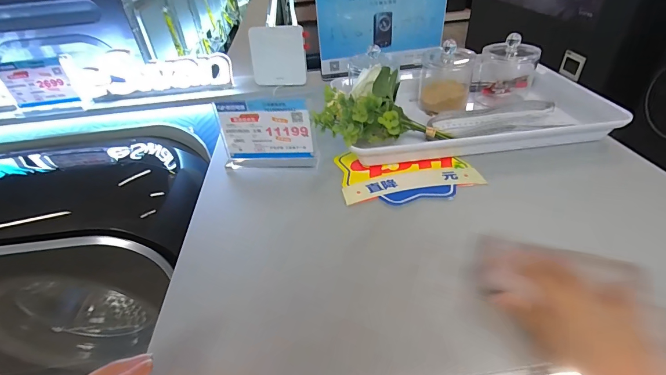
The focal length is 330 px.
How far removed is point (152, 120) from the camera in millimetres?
791

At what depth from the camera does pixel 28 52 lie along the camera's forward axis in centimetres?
93.0

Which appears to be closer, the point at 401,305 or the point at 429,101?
the point at 401,305

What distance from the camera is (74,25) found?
1021mm

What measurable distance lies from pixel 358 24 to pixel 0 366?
1119 mm

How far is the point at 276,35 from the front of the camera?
733 millimetres

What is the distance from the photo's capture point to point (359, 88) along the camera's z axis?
1.693ft

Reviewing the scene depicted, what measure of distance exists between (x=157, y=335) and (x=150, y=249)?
0.38m

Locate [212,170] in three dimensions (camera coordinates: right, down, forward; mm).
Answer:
(-199, -27, 551)

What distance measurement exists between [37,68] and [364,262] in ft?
2.66

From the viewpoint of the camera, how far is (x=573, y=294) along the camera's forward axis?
297 mm

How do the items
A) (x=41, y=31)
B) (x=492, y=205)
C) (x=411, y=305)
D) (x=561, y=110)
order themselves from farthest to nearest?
(x=41, y=31), (x=561, y=110), (x=492, y=205), (x=411, y=305)

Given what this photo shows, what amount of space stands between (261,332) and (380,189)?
0.25 meters

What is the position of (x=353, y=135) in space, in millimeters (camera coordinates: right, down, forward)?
(29, -73, 469)

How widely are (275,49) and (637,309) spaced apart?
28.83 inches

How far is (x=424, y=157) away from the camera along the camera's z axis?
0.52 meters

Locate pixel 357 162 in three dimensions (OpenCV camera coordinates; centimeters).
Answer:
(3.8, -4.0, 53.5)

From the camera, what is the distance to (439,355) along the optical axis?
303 mm

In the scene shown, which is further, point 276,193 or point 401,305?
point 276,193

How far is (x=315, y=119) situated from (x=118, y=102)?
571mm

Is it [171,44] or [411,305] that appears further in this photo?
[171,44]

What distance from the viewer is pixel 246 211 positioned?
17.73 inches

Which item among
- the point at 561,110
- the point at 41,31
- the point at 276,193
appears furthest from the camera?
the point at 41,31
